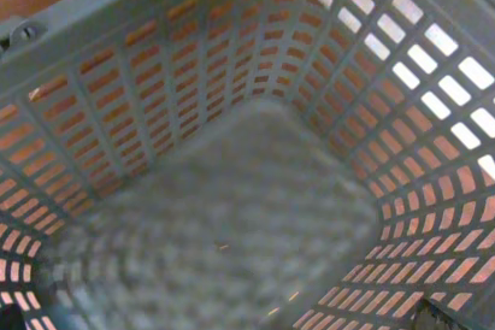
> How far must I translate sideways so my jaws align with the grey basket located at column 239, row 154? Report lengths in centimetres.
right 1.9
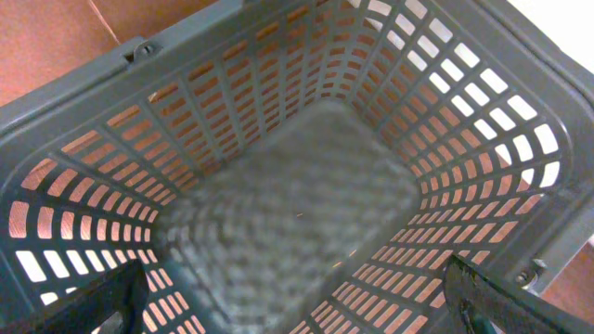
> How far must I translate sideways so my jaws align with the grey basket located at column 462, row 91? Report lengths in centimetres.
right 16.9
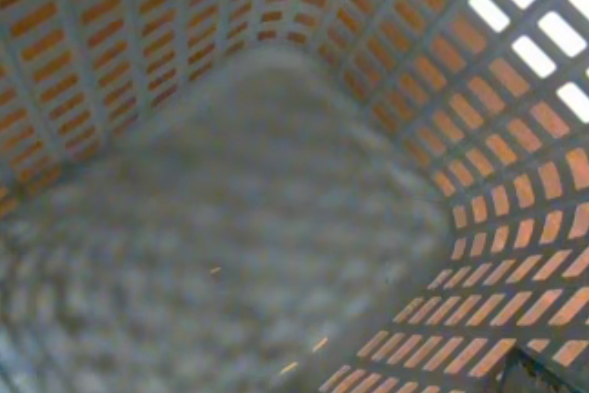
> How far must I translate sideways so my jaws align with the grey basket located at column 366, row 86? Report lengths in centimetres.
right 11.7
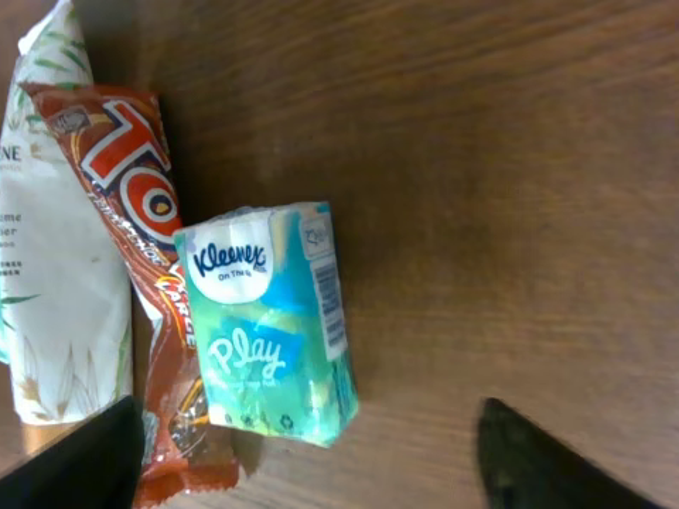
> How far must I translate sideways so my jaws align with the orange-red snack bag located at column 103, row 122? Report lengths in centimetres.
left 7.7
